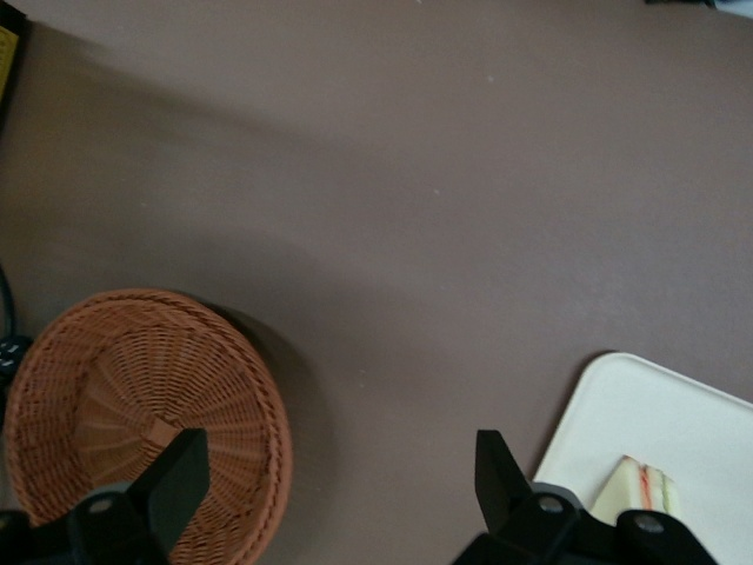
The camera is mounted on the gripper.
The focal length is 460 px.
Project the fingertip-to-round reddish-brown wicker basket at (141, 412) vector onto the approach axis: how long is it?
Options: 283 mm | 201 mm
283 mm
Left or right: where is the round reddish-brown wicker basket at (141, 412) relative to the jaws?
Options: left | right
left
